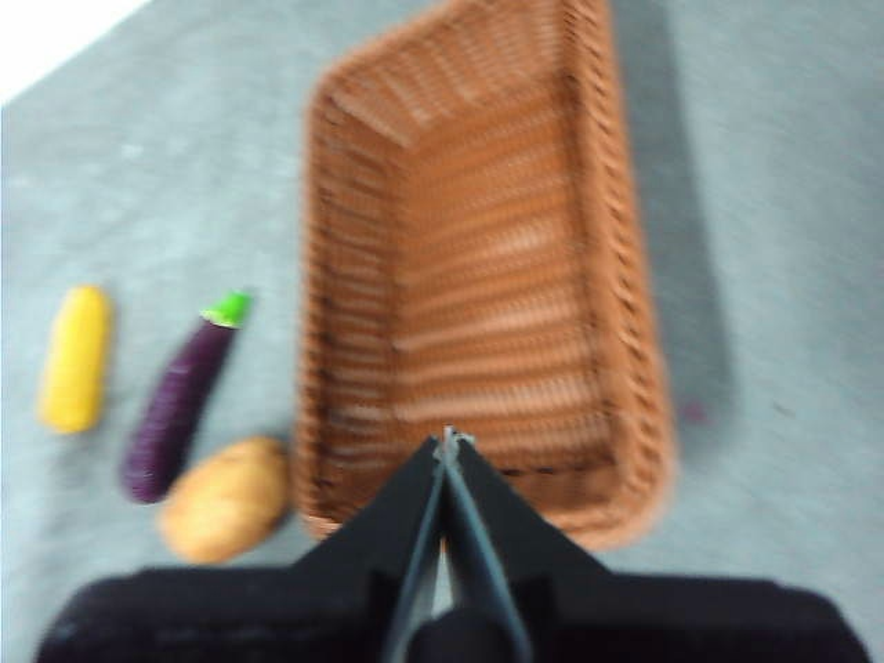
For 'the gripper does not have the tan potato on its ___ side' to be inaccurate in the camera view, which word goes in the blank, right or left?
=> left
Suppose the picture is shown in a mirror. Does the purple eggplant then appear on the left?
=> no
